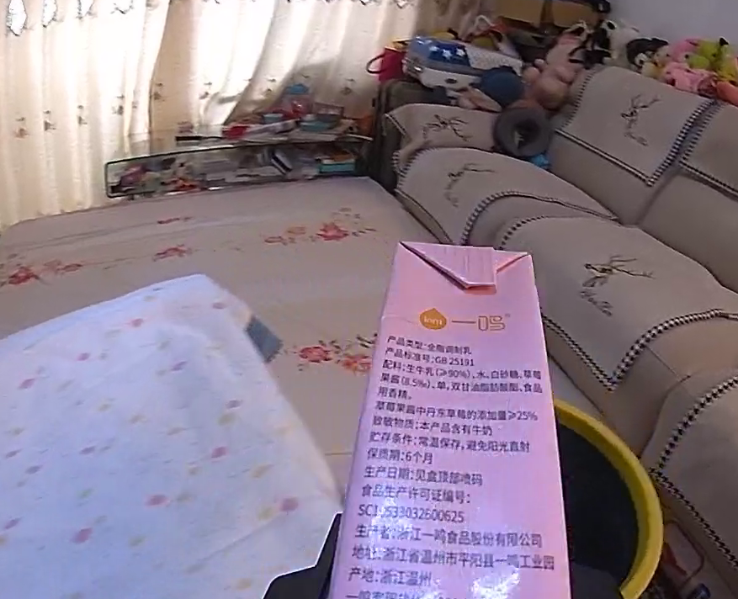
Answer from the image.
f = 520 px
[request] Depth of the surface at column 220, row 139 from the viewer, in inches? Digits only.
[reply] 94.8
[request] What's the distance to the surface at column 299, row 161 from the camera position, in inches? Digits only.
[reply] 95.0
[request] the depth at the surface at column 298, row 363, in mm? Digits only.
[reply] 1210
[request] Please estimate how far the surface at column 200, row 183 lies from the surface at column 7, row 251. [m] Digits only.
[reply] 0.940
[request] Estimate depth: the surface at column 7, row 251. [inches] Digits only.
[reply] 70.4
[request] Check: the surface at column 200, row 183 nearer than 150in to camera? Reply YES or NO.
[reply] YES
